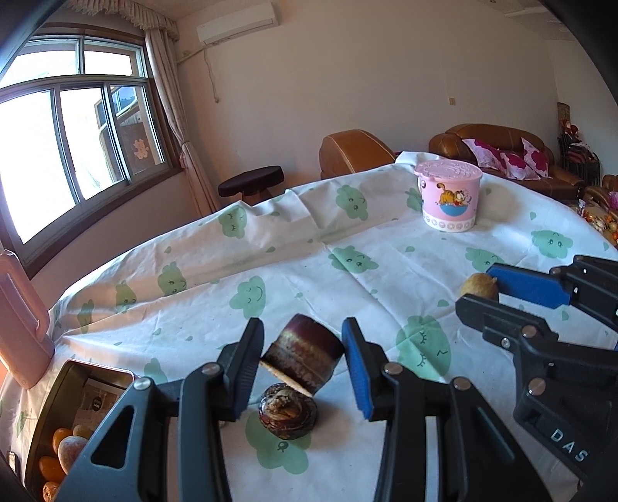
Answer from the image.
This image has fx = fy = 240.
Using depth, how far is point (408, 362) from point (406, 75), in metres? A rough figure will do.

Roughly 2.70 metres.

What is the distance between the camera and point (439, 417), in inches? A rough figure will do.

It's about 2 inches away.

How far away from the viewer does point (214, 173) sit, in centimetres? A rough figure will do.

224 centimetres, roughly.

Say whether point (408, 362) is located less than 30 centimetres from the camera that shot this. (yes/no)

yes

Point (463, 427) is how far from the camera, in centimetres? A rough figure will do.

It's roughly 4 centimetres from the lens.

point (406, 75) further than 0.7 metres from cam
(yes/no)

yes

